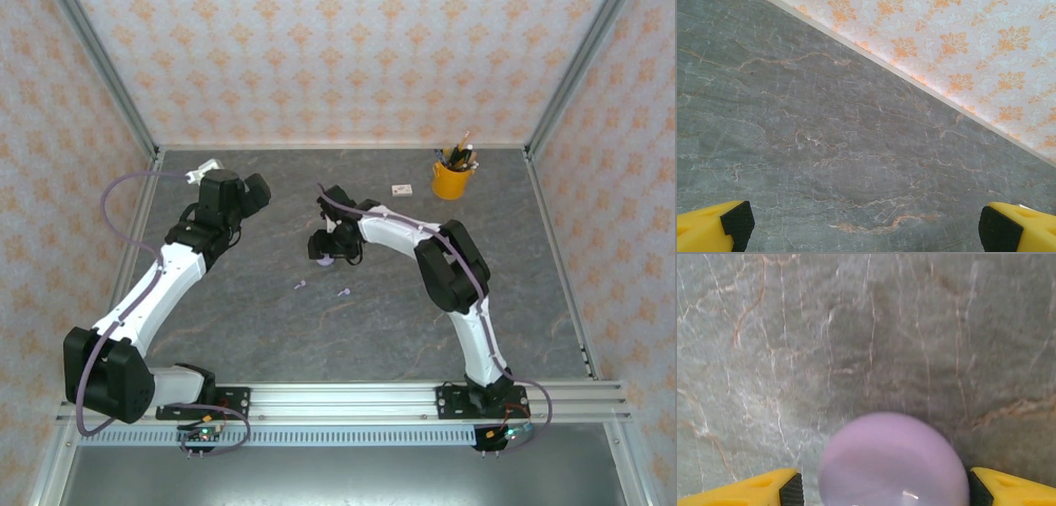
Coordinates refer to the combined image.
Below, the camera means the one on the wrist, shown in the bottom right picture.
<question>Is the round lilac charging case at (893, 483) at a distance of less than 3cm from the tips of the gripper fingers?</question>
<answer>yes</answer>
